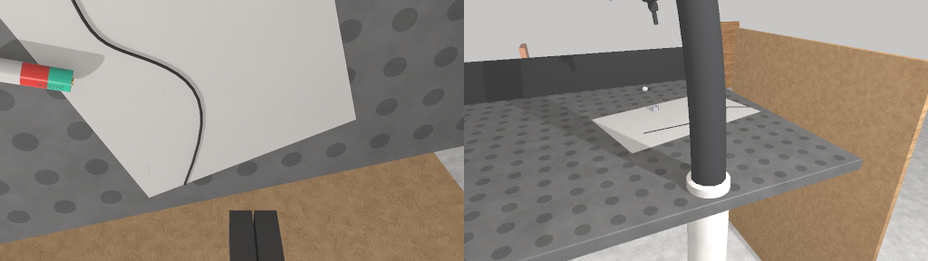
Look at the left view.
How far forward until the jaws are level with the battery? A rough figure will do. 250 millimetres
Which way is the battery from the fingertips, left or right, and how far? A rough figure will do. Left 177 millimetres
